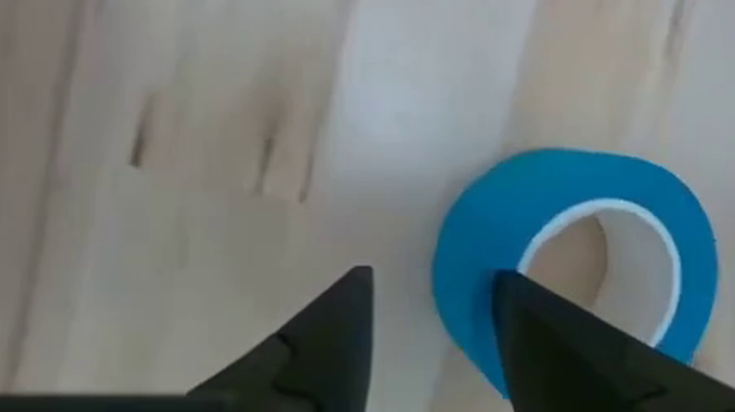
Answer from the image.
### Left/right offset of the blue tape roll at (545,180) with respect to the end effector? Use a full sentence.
The left/right displacement of the blue tape roll at (545,180) relative to the tool tip is 2.5 cm to the right.

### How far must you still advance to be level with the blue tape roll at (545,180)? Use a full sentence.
In the pointing direction, the distance still to close between the jaws and the blue tape roll at (545,180) is 1.8 cm.

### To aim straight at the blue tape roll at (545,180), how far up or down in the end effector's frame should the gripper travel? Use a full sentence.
Aligning the fingers with the blue tape roll at (545,180), as seen in the wrist camera, takes a vertical move of 1.7 cm up.

